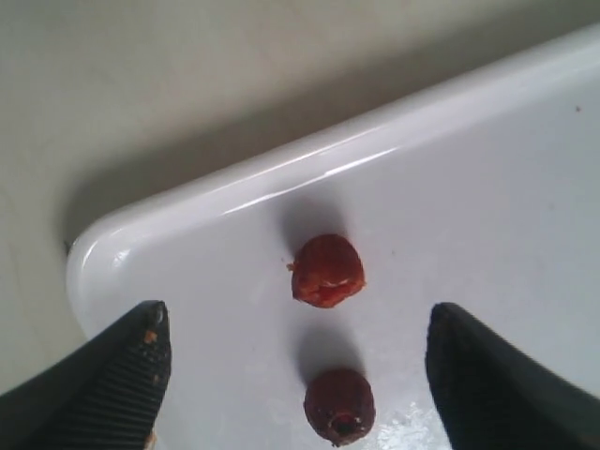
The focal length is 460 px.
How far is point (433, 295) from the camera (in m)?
0.185
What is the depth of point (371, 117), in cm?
16.2
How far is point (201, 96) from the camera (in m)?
0.166
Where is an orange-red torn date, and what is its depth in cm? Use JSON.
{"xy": [326, 269], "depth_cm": 16.2}
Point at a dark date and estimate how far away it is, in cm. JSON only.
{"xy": [339, 406], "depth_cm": 17.9}
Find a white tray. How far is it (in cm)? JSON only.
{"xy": [487, 151], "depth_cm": 17.1}
